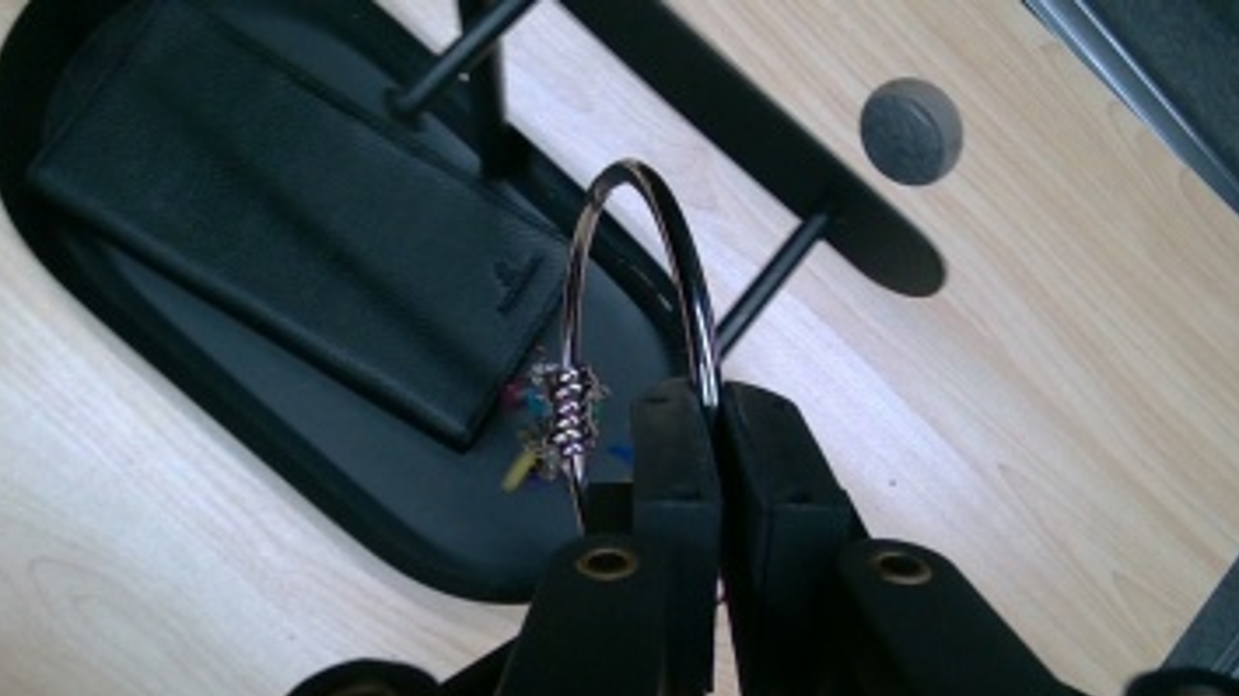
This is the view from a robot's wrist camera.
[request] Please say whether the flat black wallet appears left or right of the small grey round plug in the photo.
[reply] left
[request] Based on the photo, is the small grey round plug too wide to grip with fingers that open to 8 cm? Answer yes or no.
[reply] No.
